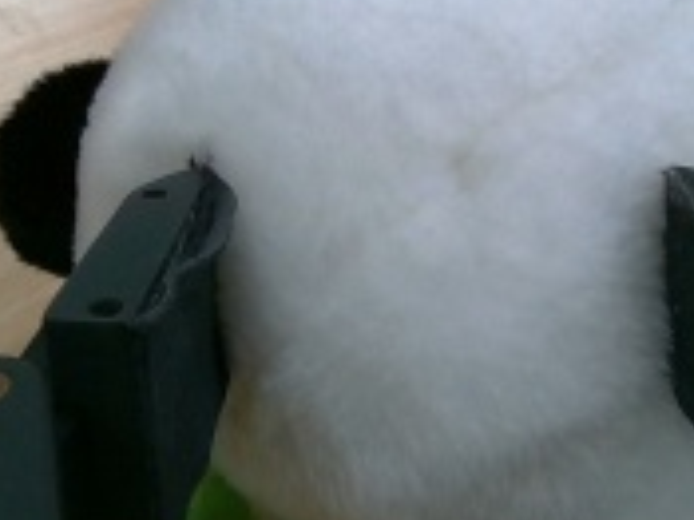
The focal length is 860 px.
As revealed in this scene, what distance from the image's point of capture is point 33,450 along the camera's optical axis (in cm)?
6.3

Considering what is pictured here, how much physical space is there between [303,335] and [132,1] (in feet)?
0.595

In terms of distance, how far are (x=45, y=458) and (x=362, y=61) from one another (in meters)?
0.053

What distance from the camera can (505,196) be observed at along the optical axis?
90mm

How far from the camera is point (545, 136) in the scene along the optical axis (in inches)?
3.58

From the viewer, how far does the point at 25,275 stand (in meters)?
0.189

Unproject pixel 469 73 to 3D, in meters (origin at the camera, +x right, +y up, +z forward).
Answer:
(0.013, 0.020, 0.092)

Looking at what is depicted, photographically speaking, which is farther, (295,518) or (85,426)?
(295,518)

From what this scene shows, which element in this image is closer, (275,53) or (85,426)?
(85,426)

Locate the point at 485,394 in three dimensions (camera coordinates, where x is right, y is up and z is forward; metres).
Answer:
(0.014, -0.014, 0.090)

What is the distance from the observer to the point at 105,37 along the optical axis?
0.235m

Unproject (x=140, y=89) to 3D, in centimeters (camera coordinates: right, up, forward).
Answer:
(-2.6, 2.1, 10.6)

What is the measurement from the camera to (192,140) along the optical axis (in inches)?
3.97

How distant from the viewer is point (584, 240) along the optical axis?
0.090 meters

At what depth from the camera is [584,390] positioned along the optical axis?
8.9 centimetres

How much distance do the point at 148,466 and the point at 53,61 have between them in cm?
17.9

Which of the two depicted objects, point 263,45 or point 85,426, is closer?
point 85,426

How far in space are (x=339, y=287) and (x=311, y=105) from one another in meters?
0.020

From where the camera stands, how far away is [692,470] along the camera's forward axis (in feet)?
0.292

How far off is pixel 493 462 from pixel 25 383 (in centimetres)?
4.8

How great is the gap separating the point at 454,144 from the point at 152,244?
0.033 metres
